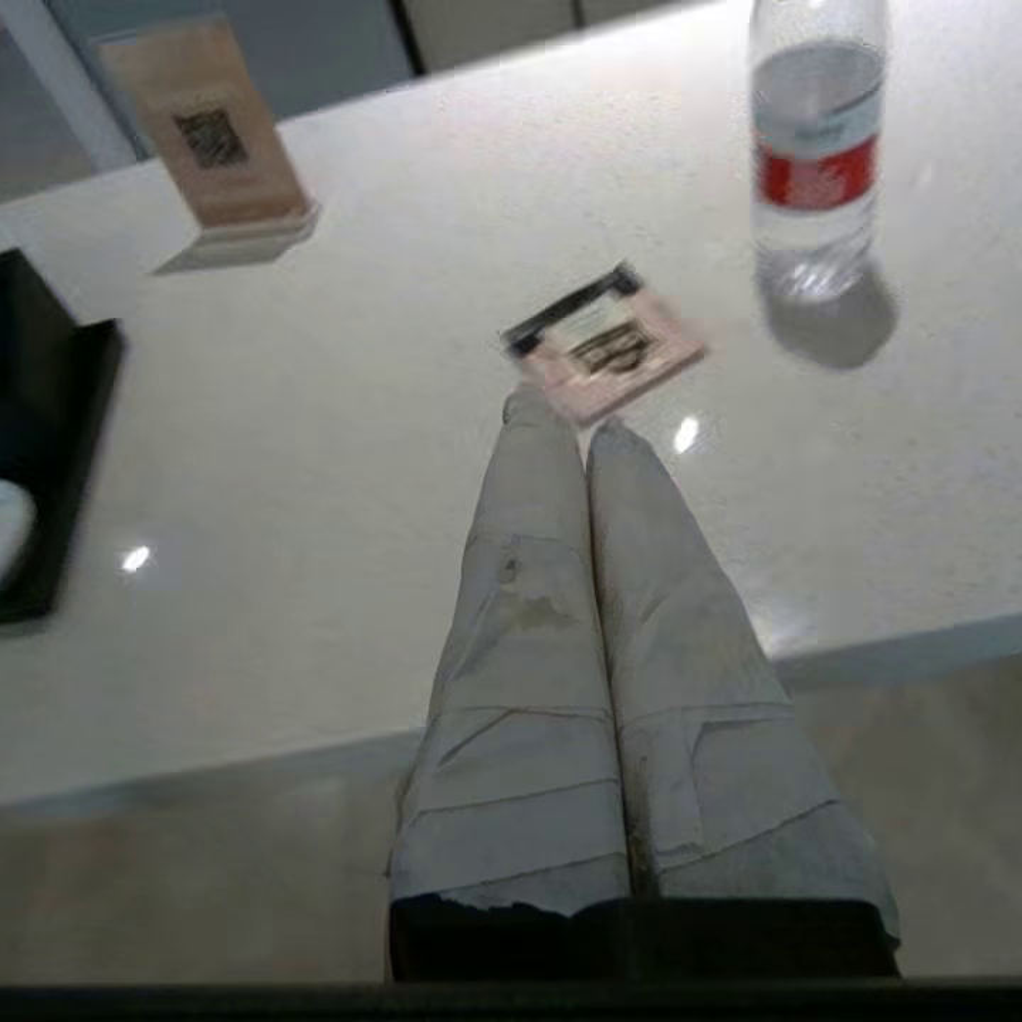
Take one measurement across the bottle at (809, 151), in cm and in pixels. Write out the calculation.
True size ≈ 5.9 cm
Opposite edges: (754, 151), (875, 151)
Size in the image = 875 − 754 = 121 px
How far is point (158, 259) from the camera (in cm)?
72.0
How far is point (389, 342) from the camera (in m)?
0.592
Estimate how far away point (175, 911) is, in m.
1.303
